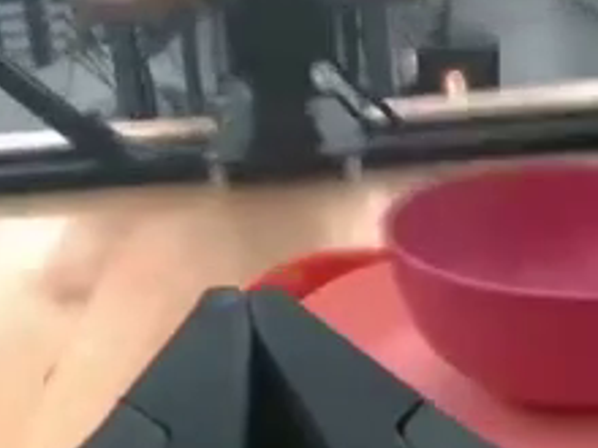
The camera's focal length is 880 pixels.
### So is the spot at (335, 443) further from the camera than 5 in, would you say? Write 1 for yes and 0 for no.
0

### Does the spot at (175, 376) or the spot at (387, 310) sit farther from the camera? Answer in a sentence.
The spot at (387, 310) is deeper.

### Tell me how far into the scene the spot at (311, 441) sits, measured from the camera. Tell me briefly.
3.2 in or so.

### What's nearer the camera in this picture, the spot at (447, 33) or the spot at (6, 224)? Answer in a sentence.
The closer one is the spot at (6, 224).

